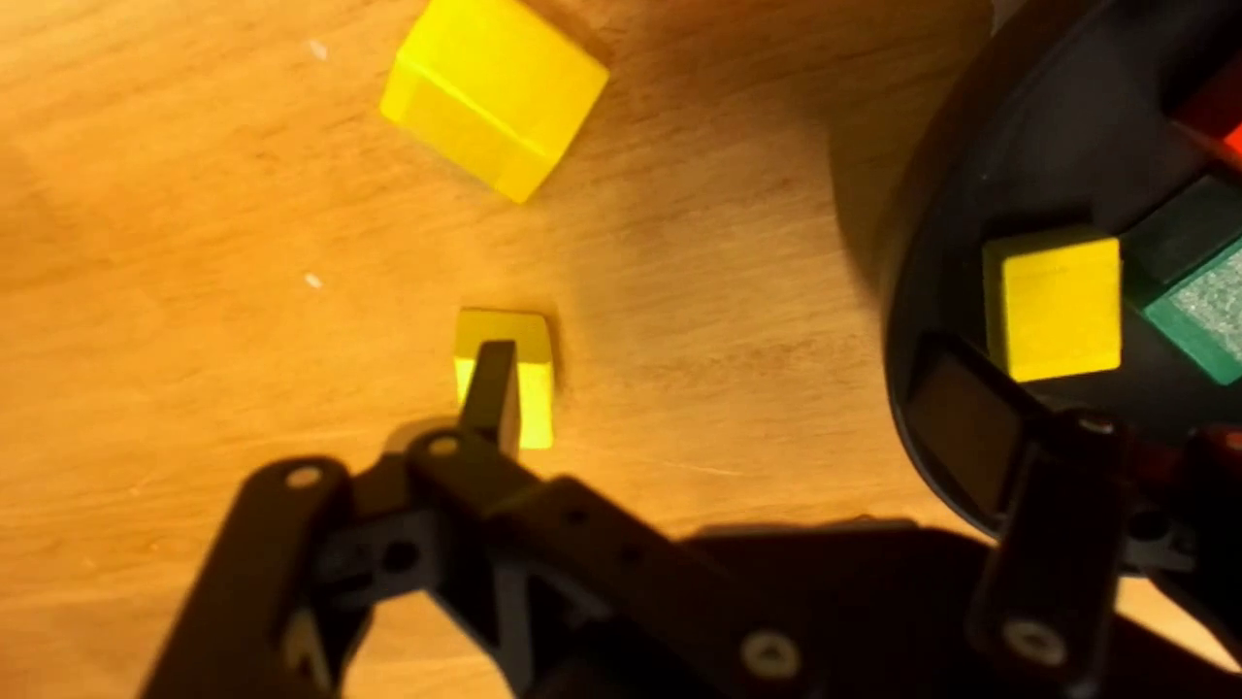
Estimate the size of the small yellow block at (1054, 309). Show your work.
Real size ≈ 3.9 cm
Opposite edges: (1048, 231), (1060, 375)
Size in the image = √((1060 − 1048)² + (375 − 231)²) = 144 px
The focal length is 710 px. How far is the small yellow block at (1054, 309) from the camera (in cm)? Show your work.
Distance = focal length × real size / size in the image = 710 × 3.9 / 144 = 19.2 cm
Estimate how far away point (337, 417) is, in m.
0.265
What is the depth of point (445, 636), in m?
0.322
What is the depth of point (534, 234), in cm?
21.8
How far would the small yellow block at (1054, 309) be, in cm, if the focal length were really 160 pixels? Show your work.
Distance = focal length × real size / size in the image = 160 × 3.9 / 144 = 4.3 cm
